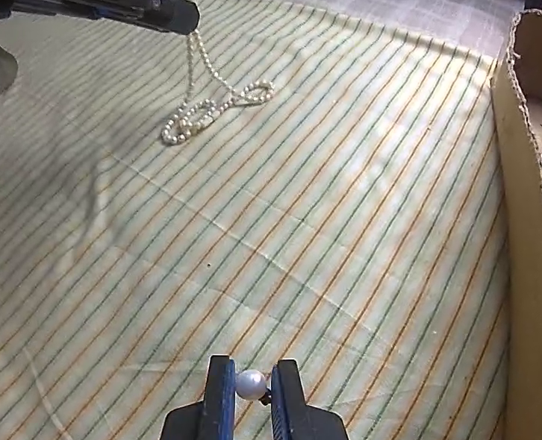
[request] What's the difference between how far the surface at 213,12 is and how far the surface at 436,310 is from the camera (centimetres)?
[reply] 15.8 cm.
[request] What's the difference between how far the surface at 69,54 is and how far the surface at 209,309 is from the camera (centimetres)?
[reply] 12.7 cm.
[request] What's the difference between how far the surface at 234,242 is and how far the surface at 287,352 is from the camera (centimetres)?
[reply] 3.3 cm.
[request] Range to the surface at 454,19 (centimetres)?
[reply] 34.2 cm.
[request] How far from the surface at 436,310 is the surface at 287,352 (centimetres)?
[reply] 6.7 cm.
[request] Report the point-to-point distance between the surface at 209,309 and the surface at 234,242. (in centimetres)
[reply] 3.6 cm.
